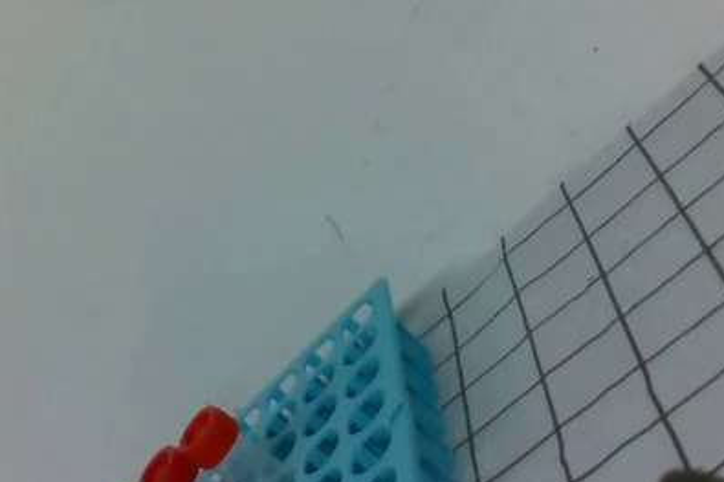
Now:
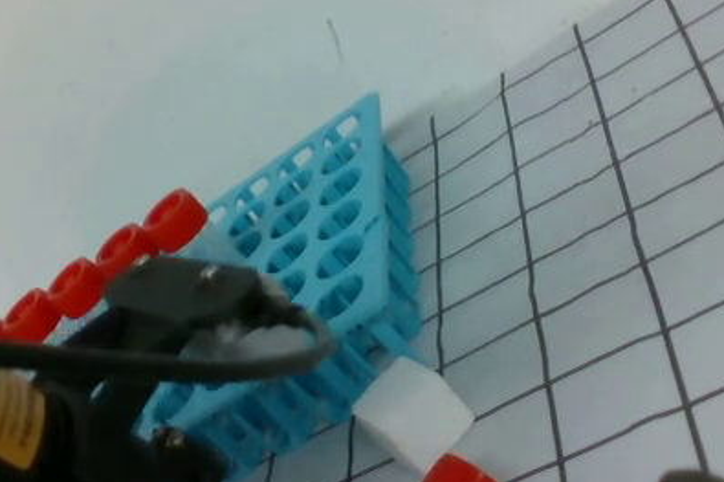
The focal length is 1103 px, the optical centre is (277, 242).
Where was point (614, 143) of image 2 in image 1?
[617, 297]
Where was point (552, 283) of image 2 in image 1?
[581, 446]
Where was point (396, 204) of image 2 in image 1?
[421, 383]
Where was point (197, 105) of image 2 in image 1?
[217, 313]
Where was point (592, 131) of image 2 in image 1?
[594, 286]
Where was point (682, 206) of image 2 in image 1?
[690, 353]
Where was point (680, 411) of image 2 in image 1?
out of view
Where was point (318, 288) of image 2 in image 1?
out of view
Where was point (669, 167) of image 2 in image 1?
[672, 315]
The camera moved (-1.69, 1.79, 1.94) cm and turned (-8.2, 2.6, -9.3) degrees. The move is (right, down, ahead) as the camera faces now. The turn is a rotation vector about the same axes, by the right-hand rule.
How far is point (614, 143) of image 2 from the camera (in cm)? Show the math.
Same point in image 1: (617, 297)
Lens distortion: small
With the camera's turn undone = (617, 297) rotated by (8.2, -2.6, 9.3) degrees = (563, 189)
Disparity in x = 563 - 614 = -51 px
Pixels from centre = 563 - 277 = 286 px
Depth = (focal length * move right - pixels from centre * move ahead) / disparity = (1103 * (-1.69) - 286 * 1.94) / (-51) = (-1864.07 - 554.84) / (-51) = -2418.91 / (-51) = 47.4 cm
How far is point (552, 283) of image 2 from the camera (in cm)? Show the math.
Same point in image 1: (581, 446)
Lens distortion: small
With the camera's turn undone = (581, 446) rotated by (8.2, -2.6, 9.3) degrees = (500, 326)
Disparity in x = 500 - 552 = -52 px
Pixels from centre = 500 - 277 = 223 px
Depth = (focal length * move right - pixels from centre * move ahead) / disparity = (1103 * (-1.69) - 223 * 1.94) / (-52) = (-1864.07 - 432.62) / (-52) = -2296.69 / (-52) = 44.2 cm
